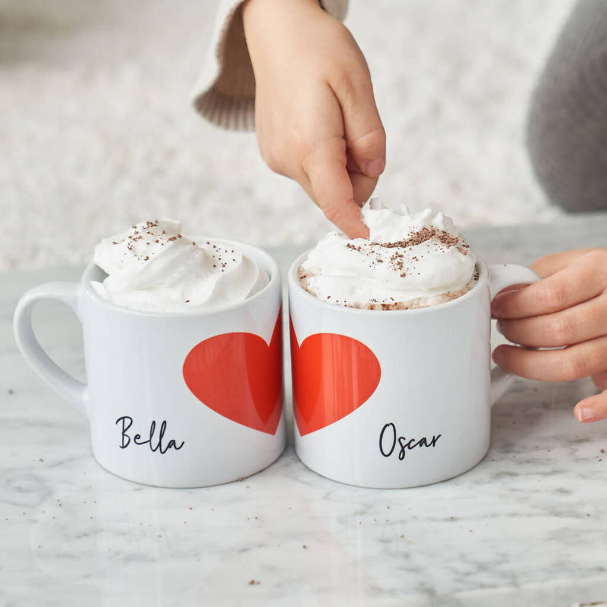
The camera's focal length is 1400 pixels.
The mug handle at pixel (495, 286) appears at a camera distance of 53.7 cm.
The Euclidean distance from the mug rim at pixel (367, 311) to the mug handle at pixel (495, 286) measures 6.4 cm.
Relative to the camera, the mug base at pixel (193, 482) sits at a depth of 53.2 cm.
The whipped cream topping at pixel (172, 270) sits 51.0 cm from the camera.
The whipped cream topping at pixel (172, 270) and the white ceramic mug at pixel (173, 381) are 4.1 cm apart.
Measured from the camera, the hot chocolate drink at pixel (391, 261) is 50.5 cm away.
